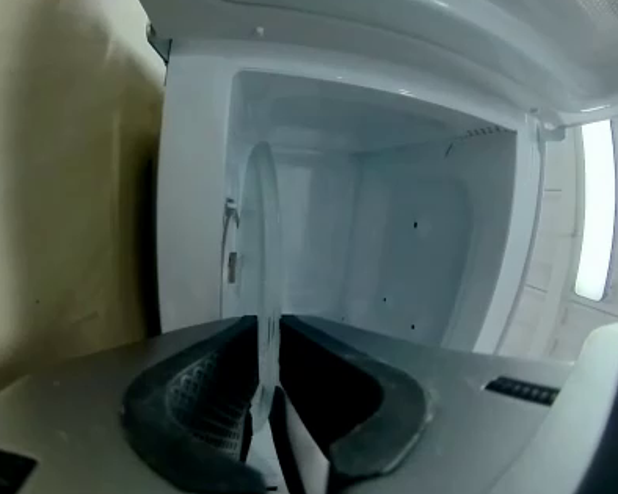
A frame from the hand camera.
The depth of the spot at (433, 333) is 0.247 m.
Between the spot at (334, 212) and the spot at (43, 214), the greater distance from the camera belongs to the spot at (334, 212).
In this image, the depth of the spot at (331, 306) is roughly 0.417 m.
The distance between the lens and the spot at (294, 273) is 0.407 m.
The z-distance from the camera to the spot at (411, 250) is 0.282 m.
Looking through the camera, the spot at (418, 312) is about 0.274 m away.
